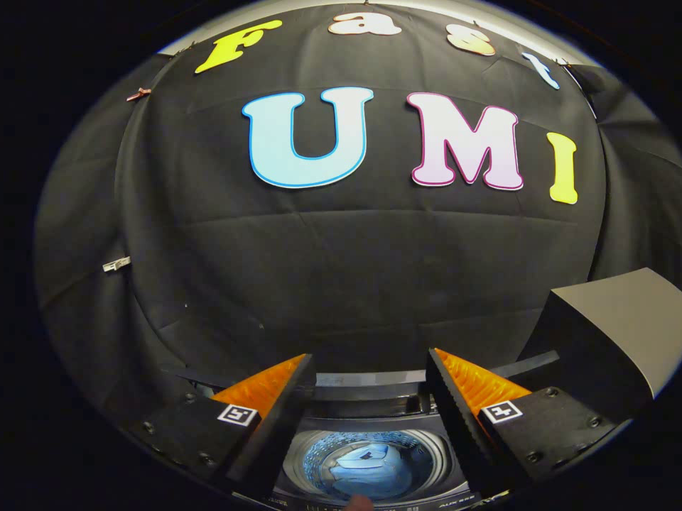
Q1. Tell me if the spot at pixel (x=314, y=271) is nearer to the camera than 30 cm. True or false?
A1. false

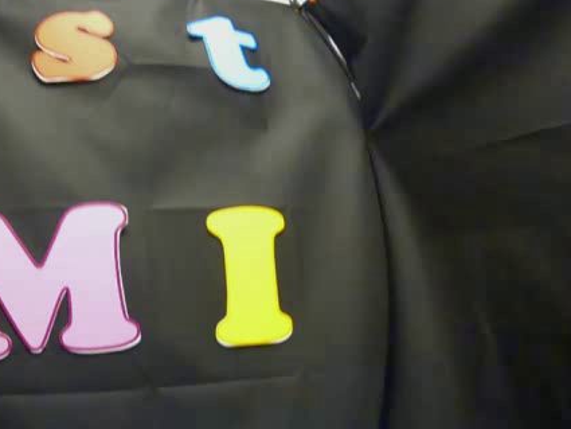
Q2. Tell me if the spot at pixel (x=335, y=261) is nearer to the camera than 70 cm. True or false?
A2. false

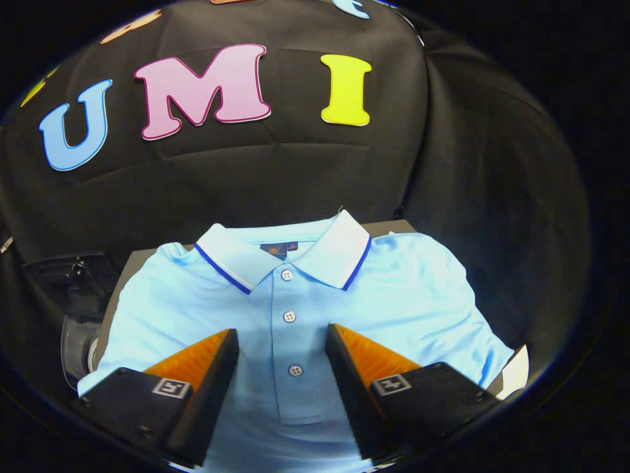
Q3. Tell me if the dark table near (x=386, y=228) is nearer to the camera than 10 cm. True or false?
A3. false

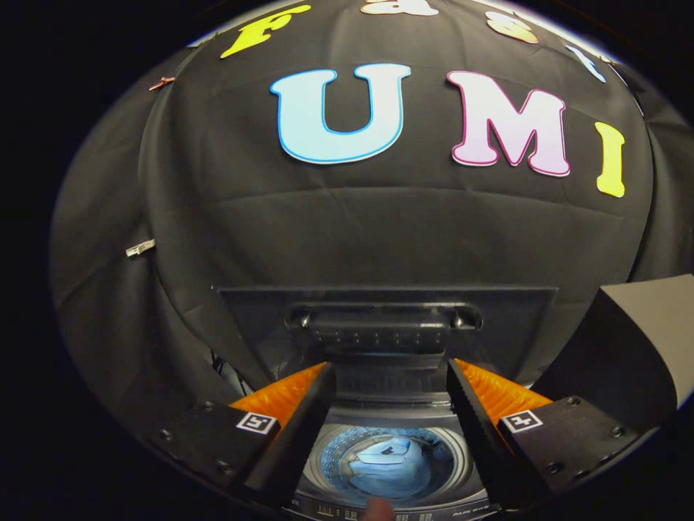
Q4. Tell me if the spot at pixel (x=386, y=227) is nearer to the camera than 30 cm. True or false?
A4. false

